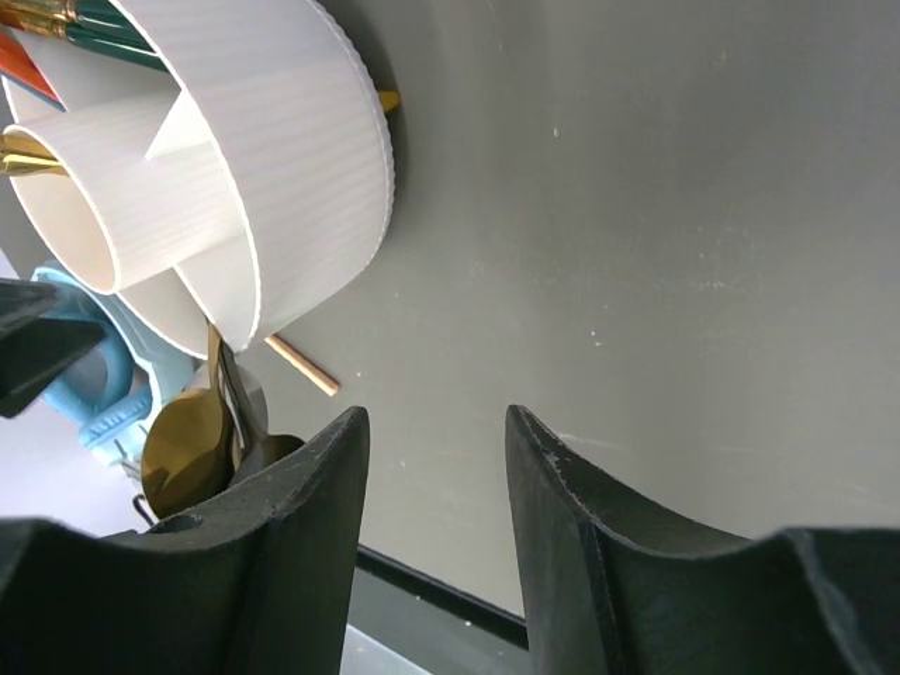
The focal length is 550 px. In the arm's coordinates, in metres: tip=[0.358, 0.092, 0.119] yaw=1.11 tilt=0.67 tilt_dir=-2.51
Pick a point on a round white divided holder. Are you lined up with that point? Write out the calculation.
Round white divided holder: pixel (279, 97)
Spot straight below the gripper: (589, 275)
Error right in the picture ≈ -0.087 m
Error up in the picture ≈ 0.066 m
Picture right, in the arm's axes = (cos(yaw), sin(yaw)) = (cos(1.11), sin(1.11)) = (0.445, 0.896)
Picture up, in the arm's axes = (-sin(yaw), cos(yaw)) = (-0.896, 0.445)
Move = error right × picture right + error up × picture up = -0.087 × (0.445, 0.896) + 0.066 × (-0.896, 0.445) = (-0.098, -0.049) m
Target = tip + move = (0.358, 0.092) + (-0.098, -0.049) = (0.260, 0.043) m
Length of the move = √((-0.098)² + (-0.049)²) = 0.110 m
Lined up (within 0.02 m)? 0.110 ≥ 0.02, so no
